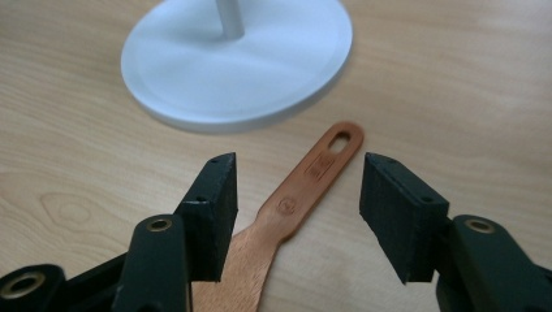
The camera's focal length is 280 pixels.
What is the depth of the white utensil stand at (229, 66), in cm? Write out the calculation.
Physical size ≈ 18.9 cm
Endpoints: (121, 66), (343, 66)
Size in the image = 343 - 121 = 222 px
Depth = focal length × physical size / size in the image = 280 × 18.9 / 222 = 23.8 cm
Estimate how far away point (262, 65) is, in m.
0.23
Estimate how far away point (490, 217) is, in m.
0.16
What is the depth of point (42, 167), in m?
0.21
